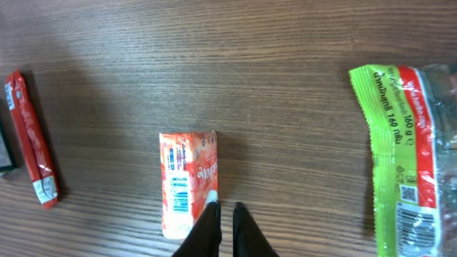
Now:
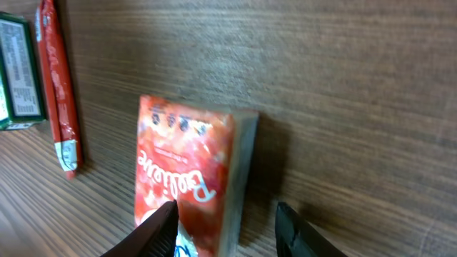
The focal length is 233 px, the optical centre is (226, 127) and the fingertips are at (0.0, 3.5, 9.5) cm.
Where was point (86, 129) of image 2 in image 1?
[60, 166]
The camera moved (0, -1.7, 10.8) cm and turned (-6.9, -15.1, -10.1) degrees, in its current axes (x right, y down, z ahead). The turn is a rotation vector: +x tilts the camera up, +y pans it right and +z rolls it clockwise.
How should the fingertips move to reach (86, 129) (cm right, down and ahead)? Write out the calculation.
In image 1: (60, 166)
Lens distortion: small
With the camera's turn undone = (60, 166) rotated by (6.9, 15.1, 10.1) degrees = (139, 114)
Shift in x = 139 - 86 = 53 px
Pixels from centre = 139 - 226 = -87 px
Depth = (focal length * move right - pixels from centre * move ahead) / shift = (233 * 0 - (-87) * 10.8) / 53 = (0 - (-939.6)) / 53 = 939.6 / 53 = 17.7 cm
Right of the camera: about -10.8 cm
Down from the camera: about 0.1 cm
Offset = (right, down, depth) - fingertips = (-10.8, 0.1, 17.7) - (0.0, 3.5, 9.5) = (-10.8, -3.4, 8.2) cm
Would closing now pinch that exact spot? no
